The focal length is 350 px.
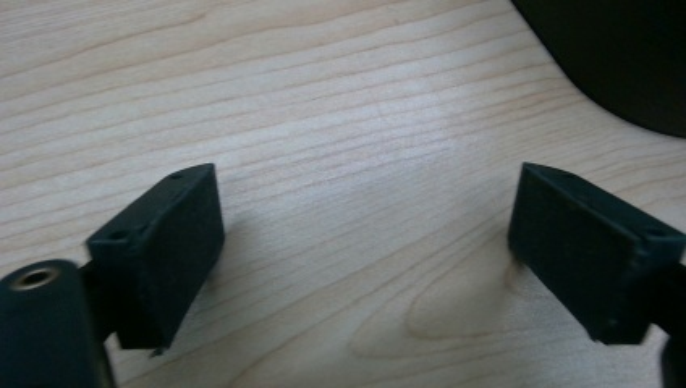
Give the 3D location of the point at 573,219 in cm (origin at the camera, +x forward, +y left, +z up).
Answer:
(7.1, -4.7, -0.5)

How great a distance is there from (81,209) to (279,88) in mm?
71

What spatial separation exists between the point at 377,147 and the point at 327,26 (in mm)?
56

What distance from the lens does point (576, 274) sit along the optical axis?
2.79 inches

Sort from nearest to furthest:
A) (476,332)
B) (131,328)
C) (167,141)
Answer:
(131,328)
(476,332)
(167,141)

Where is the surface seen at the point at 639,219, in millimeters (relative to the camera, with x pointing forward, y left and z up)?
(63, -54, -4)

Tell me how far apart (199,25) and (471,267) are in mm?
129

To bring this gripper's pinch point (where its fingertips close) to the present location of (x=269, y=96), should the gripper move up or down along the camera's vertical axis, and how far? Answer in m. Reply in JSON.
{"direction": "up", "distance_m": 0.029}

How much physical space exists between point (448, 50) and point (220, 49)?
0.274 feet

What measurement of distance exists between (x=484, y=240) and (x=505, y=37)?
8.1 cm

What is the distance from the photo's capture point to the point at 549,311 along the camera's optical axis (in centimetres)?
9.3

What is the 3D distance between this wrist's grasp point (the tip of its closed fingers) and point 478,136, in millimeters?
42

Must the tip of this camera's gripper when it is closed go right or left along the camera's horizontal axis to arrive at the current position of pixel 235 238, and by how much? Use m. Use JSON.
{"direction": "left", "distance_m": 0.035}

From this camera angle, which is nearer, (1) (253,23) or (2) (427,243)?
(2) (427,243)

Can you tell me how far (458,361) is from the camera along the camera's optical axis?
3.45 inches

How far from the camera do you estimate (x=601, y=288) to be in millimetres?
65

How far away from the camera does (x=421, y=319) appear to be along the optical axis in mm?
92

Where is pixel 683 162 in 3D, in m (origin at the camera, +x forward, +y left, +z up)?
(0.110, -0.107, 0.010)

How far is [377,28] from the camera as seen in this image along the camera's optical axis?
0.13 metres

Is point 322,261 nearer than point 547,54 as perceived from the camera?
Yes

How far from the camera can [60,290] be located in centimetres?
5.5

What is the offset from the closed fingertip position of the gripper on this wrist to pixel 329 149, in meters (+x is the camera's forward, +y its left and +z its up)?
(0.004, 0.009, 0.010)

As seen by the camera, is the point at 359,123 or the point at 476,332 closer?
the point at 476,332

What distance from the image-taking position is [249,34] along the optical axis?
13.1 centimetres

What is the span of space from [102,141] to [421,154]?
10.2cm

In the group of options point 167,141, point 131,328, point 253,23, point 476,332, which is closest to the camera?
point 131,328

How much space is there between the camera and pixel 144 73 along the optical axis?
4.85 inches
